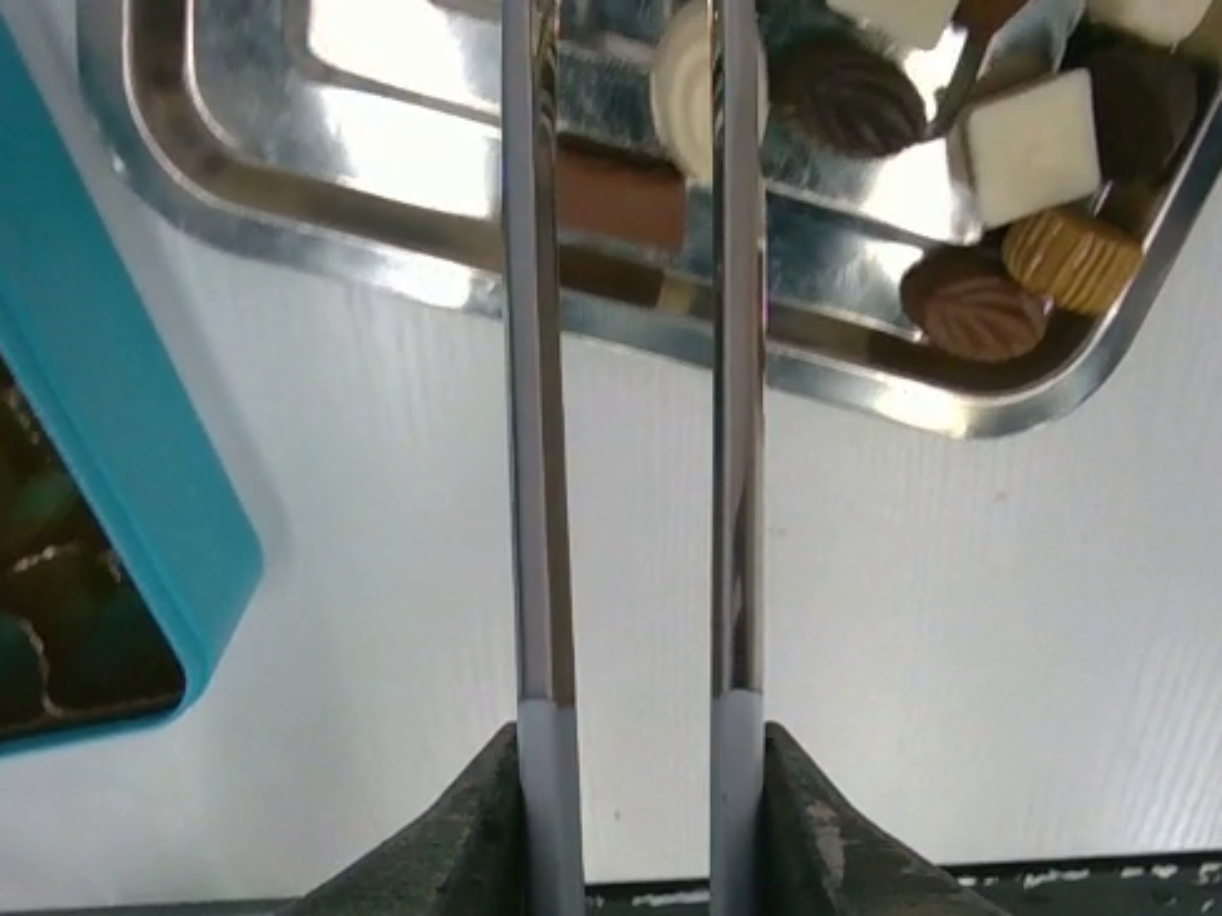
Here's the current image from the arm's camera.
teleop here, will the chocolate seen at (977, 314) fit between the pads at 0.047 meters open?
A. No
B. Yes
B.
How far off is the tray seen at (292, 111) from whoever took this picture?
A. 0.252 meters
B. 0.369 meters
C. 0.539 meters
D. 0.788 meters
A.
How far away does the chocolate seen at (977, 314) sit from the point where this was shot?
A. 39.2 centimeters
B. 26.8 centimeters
B.
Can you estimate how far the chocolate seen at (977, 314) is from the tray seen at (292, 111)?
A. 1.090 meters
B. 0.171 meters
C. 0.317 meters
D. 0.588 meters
B.
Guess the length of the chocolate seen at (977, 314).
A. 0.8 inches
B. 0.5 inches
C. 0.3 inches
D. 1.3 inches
D.
